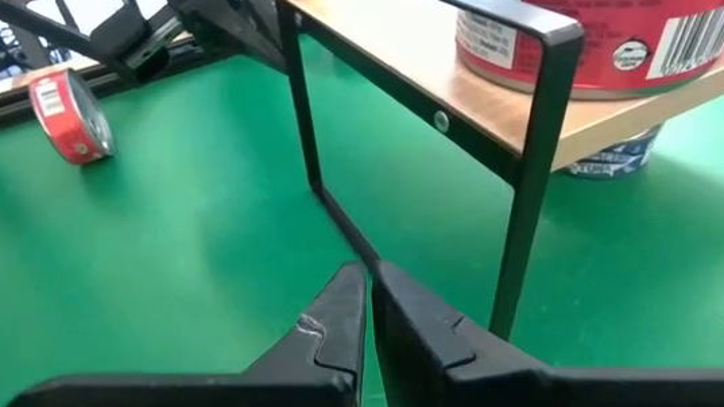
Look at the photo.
[request] How far off is the surface at 641,278 from whoever took this picture? Tell me briefly.
[reply] It's 25.9 centimetres away.
[request] Looking from the camera, how much further away is the surface at 696,266 than the surface at 703,62? Tell me briefly.
[reply] About 12.3 centimetres.
[request] Give the depth of the surface at 622,224 relative to the camera. Tell me briefly.
[reply] Depth: 29.2 centimetres.
[request] distance from camera to the surface at 330,19? Tell me briefly.
[reply] Looks like 20.2 centimetres.
[request] If I'm looking through this camera, how far away is the surface at 619,264? Tell me briefly.
[reply] 26.7 centimetres or so.
[request] camera to the surface at 692,283 distance pls
Tell me briefly.
[reply] That's 25.4 centimetres.
